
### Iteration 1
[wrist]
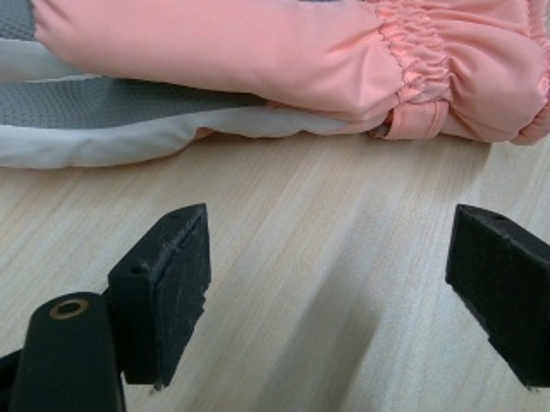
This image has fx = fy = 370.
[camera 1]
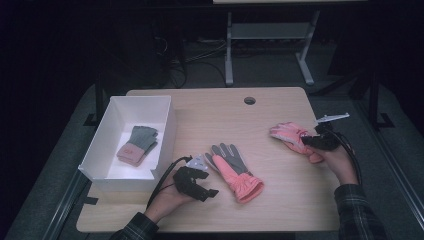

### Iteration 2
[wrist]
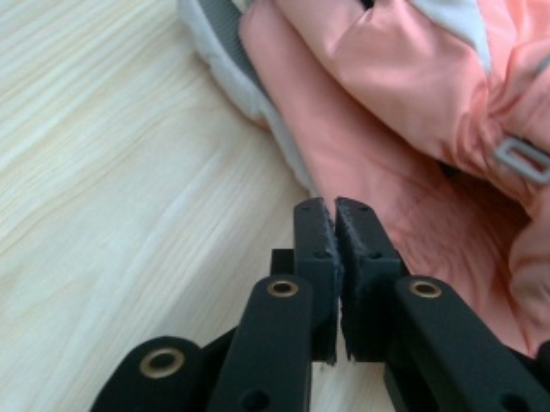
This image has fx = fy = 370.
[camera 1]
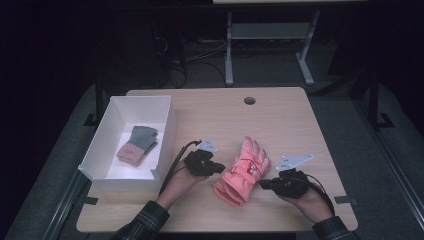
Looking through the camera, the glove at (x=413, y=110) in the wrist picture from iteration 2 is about 11.6 cm away.
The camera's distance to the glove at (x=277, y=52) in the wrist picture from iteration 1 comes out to 10.8 cm.
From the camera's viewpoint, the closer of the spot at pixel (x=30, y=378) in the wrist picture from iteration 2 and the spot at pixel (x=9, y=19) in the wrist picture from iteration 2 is the spot at pixel (x=30, y=378) in the wrist picture from iteration 2.
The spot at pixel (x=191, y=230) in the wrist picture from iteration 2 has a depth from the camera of 14.7 cm.
